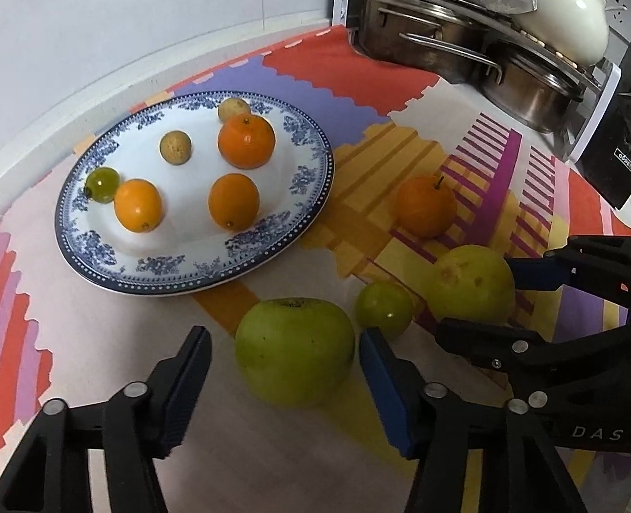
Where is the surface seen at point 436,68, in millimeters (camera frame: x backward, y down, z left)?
(-330, -255, -172)

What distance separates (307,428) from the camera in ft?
0.41

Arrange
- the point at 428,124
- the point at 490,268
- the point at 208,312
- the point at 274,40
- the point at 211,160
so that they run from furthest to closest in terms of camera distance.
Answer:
the point at 274,40 > the point at 428,124 > the point at 211,160 > the point at 208,312 > the point at 490,268

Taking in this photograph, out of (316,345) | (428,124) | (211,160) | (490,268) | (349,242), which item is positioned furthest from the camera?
(428,124)

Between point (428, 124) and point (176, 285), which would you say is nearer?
point (176, 285)

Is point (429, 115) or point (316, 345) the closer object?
point (316, 345)

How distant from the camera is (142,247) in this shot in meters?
0.17

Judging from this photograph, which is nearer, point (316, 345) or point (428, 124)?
point (316, 345)

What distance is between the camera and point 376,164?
0.753 feet

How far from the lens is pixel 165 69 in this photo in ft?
0.78

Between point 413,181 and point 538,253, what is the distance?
0.429 feet

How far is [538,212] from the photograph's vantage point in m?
0.22

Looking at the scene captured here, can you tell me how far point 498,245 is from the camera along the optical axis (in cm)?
19.6

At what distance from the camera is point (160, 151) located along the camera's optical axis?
0.20 metres

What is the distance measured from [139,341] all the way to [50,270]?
10.1 centimetres

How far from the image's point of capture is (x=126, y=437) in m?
0.05

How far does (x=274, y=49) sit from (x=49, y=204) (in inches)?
12.73

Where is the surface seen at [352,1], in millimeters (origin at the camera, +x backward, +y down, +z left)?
(-325, -377, -67)

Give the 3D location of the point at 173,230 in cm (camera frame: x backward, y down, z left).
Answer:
(-17.6, -1.7, 9.0)

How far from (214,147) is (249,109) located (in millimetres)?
46

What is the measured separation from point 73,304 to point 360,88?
1.136 ft

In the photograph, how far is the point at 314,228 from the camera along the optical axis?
188mm

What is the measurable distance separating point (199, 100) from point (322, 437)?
29.5 centimetres
